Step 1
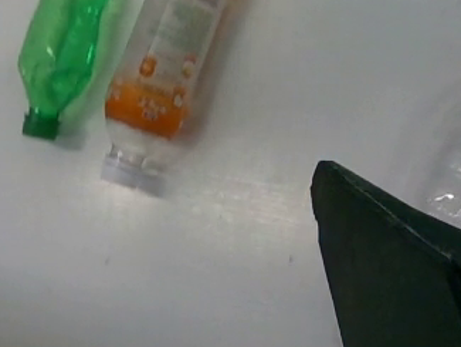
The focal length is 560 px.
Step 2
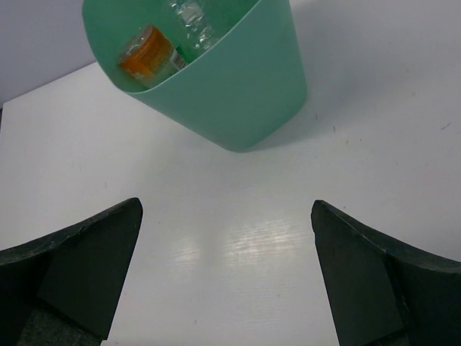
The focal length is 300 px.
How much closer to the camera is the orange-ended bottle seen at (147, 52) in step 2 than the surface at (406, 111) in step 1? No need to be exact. 2 in.
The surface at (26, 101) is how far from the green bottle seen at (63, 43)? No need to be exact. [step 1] 3 in.
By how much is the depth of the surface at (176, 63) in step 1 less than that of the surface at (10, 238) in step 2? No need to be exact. 12 in.
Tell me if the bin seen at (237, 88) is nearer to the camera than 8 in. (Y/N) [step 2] N.
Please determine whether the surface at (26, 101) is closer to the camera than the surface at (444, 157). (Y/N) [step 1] N.
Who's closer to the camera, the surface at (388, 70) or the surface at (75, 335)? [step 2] The surface at (75, 335).
